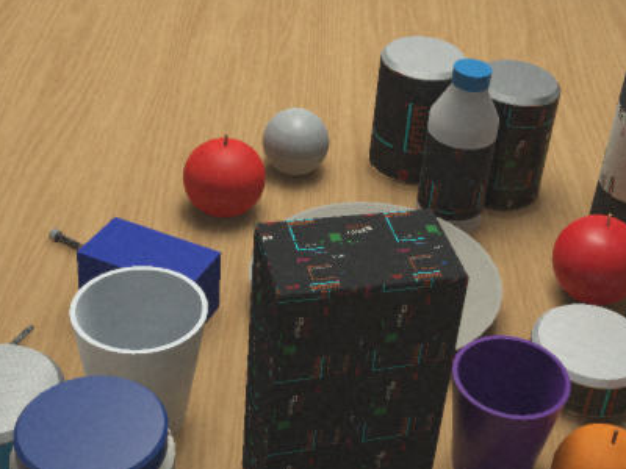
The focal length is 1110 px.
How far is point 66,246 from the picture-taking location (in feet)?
2.808

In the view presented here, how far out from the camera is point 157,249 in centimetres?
77.9

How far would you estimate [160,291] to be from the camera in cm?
70.6

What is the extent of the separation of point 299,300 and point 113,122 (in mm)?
509

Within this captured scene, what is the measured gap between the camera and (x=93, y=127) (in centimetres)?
99.4

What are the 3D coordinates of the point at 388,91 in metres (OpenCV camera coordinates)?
(0.062, -0.118, 0.913)

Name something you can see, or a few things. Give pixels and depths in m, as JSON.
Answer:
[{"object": "cup", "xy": [143, 324], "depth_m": 0.718}, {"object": "can", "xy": [520, 132], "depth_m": 0.882}]

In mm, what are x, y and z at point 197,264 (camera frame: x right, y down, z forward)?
(-78, 21, 768)

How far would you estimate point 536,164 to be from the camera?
0.910 metres

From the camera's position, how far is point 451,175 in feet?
2.844

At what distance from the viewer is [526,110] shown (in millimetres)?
870

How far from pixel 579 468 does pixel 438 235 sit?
0.564ft

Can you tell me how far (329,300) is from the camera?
1.791ft
